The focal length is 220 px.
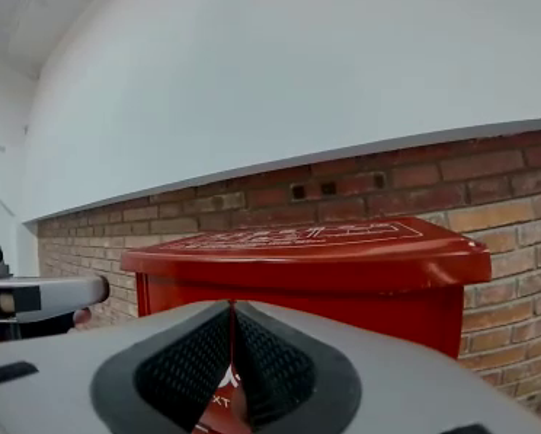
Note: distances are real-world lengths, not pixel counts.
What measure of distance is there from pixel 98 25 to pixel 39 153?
102.8cm

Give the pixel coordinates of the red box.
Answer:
[314,254]

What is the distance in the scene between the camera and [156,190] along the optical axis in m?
0.598

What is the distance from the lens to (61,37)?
1.054 metres

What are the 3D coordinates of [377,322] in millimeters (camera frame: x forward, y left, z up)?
(150, -78, -77)

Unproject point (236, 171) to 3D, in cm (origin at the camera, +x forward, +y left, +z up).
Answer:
(49.4, 7.8, 10.5)

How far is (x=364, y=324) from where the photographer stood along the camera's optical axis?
152 millimetres

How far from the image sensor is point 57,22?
2.930 feet

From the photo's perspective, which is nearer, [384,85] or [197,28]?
[384,85]

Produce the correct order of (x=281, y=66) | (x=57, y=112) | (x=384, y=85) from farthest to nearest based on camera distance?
(x=57, y=112) → (x=281, y=66) → (x=384, y=85)

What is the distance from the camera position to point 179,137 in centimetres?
53.5

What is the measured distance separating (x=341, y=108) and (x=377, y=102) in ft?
0.231

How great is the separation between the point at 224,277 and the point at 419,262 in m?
0.148

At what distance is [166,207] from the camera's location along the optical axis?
722mm

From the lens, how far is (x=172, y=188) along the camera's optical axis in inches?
23.31

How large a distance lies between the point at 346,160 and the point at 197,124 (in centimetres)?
39.0

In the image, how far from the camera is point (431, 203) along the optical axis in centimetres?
45.3

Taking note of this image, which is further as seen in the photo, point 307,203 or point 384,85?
point 307,203
